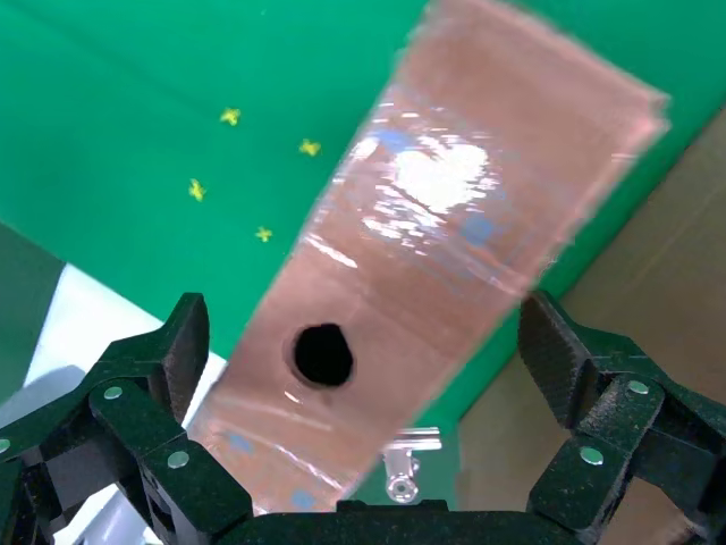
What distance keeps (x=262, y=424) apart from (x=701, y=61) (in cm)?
31.9

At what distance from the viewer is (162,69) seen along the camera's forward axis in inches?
13.51

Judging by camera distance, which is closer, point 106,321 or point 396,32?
point 396,32

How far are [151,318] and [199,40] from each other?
23.5cm

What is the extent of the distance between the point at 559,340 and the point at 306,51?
271 mm

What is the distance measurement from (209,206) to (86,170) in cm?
10.7

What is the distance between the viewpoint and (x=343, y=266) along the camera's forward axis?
12.4 cm

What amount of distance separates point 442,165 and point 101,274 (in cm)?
39.1

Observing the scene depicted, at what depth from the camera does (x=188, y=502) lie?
73 mm

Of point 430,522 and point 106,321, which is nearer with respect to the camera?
point 430,522

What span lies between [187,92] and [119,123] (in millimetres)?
63

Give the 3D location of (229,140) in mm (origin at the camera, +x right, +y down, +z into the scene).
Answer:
(-98, -96, 356)

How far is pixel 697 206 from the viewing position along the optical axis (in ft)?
0.92

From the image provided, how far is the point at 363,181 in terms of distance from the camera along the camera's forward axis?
0.383ft

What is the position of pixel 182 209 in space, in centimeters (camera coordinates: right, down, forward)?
(-14.3, -5.0, 38.2)

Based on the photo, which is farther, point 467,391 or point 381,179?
point 467,391

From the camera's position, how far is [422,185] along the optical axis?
4.58 inches

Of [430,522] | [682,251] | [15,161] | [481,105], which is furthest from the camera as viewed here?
[15,161]

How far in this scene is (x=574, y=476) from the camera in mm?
79

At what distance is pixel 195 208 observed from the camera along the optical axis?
38.0 cm

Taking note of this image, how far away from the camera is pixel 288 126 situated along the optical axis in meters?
0.35

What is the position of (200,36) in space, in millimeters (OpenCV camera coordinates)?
(-111, -161, 331)

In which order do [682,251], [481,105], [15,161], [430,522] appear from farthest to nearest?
[15,161] → [682,251] → [481,105] → [430,522]
